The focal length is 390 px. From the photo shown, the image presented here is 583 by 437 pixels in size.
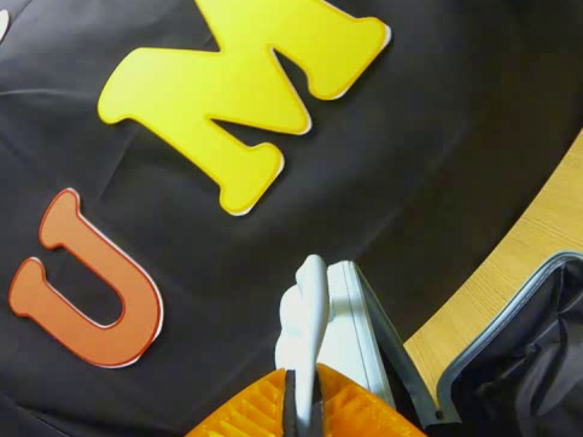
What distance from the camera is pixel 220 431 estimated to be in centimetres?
9.2

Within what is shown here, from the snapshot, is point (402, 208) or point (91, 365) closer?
point (402, 208)

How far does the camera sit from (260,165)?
0.48m

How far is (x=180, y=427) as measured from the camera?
1.929ft

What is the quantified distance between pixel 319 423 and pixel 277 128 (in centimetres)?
41.6

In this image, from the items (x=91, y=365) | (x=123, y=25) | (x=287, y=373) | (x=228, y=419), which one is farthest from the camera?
(x=91, y=365)

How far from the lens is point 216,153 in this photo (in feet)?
1.57

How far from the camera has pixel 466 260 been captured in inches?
19.62

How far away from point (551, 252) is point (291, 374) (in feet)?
1.52

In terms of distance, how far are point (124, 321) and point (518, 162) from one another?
0.65 m

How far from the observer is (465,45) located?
1.390ft

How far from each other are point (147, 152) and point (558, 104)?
59.3cm

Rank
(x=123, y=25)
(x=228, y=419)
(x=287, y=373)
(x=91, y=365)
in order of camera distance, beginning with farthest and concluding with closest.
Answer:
(x=91, y=365) → (x=123, y=25) → (x=287, y=373) → (x=228, y=419)

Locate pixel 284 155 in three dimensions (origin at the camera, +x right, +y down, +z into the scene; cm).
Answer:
(-0.9, -9.0, 47.5)

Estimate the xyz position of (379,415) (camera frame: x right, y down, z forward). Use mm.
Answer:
(26, 69, 100)

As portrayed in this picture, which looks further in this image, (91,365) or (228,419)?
(91,365)

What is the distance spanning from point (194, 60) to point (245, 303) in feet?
1.25

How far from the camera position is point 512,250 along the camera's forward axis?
1.647ft

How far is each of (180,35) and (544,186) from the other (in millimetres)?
599

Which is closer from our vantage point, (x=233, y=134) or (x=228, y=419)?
(x=228, y=419)

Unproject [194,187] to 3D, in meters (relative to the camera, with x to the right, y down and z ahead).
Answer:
(-0.128, -0.045, 0.493)

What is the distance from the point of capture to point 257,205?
0.49 m

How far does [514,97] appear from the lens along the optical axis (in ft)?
1.44
